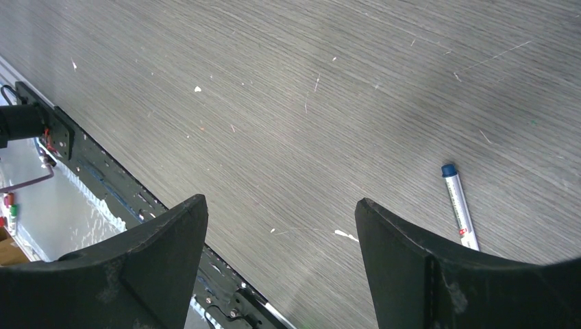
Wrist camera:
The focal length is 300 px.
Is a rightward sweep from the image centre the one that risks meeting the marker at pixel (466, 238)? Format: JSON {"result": "yes"}
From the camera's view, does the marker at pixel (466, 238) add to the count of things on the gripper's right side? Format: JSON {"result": "yes"}
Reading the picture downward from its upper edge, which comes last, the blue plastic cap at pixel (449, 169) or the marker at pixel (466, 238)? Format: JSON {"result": "the marker"}
